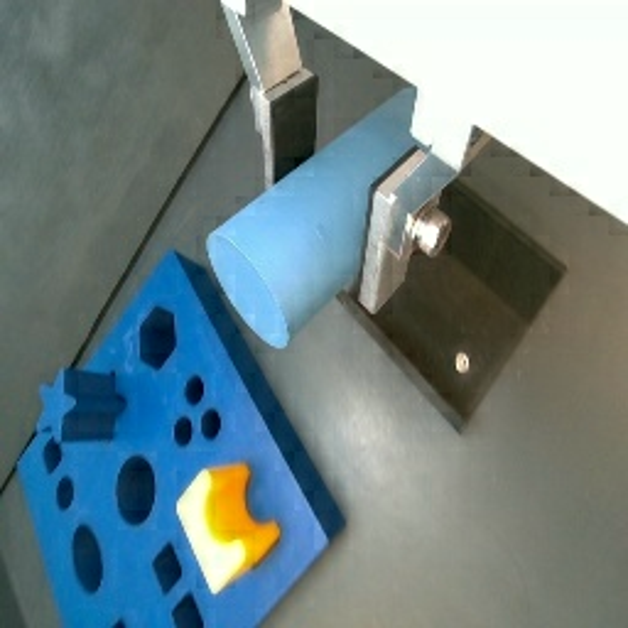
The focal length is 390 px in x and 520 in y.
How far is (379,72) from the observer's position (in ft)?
1.16

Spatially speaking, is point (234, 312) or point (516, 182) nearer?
point (516, 182)

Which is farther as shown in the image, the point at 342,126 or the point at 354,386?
the point at 342,126

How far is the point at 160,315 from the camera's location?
0.35 m

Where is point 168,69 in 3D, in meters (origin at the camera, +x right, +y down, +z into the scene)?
(-0.137, -0.184, 0.378)

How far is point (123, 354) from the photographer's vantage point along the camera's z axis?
13.62 inches

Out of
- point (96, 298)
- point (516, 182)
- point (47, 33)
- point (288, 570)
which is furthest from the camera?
point (96, 298)

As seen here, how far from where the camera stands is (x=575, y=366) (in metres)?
0.27

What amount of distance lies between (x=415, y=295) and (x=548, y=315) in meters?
0.09

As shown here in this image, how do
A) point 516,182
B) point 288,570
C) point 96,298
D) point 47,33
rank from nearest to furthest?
point 288,570, point 516,182, point 47,33, point 96,298

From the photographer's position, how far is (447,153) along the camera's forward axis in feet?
0.34

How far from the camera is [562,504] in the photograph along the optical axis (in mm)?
257

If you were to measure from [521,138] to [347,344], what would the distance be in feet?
0.86

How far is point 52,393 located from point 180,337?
0.334 feet

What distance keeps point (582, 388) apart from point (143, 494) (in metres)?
0.36

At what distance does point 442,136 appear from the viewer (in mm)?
101

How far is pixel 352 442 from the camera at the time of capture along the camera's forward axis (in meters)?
0.31

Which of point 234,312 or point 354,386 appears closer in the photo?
point 354,386

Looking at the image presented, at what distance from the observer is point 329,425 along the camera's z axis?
1.053 feet

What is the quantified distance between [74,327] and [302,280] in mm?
391

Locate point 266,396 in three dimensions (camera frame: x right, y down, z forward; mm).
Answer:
(-34, 50, 324)

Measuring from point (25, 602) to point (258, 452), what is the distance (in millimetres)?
328

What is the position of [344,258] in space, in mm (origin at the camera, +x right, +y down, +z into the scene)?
(13, -15, 132)
